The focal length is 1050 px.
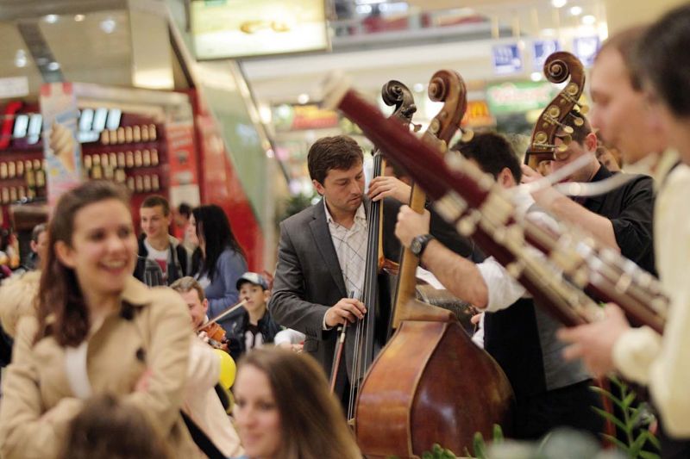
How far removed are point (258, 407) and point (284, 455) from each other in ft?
0.43

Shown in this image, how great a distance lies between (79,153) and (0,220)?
3.64m

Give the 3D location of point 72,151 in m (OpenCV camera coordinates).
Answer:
(-2.59, -0.74, 9.97)

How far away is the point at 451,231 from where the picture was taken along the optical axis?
427 centimetres

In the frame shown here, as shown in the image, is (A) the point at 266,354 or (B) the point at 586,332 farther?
(A) the point at 266,354

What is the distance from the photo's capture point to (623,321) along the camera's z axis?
5.88 feet

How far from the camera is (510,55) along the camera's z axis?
16.1 meters

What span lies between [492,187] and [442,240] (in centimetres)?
224

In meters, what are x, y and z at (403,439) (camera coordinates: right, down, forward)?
(0.17, 0.62, 3.08)

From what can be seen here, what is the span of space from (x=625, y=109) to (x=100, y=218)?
4.14 feet

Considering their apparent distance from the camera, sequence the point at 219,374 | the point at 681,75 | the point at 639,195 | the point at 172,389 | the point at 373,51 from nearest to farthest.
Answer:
the point at 681,75 → the point at 172,389 → the point at 219,374 → the point at 639,195 → the point at 373,51

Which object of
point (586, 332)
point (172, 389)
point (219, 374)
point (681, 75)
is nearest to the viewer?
point (681, 75)

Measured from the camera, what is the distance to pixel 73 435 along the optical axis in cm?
218

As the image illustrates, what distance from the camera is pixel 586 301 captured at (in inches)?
83.8

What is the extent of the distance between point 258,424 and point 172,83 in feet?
30.9

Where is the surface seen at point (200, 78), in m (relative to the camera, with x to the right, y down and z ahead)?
(-1.63, -1.71, 11.84)

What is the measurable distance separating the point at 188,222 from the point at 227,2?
6.64ft

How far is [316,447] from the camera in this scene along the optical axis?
2.55 metres

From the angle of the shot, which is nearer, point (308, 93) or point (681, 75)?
point (681, 75)

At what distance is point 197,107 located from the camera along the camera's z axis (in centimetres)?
1182

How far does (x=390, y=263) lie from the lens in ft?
13.3

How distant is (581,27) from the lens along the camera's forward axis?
15570mm

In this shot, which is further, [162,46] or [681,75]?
[162,46]
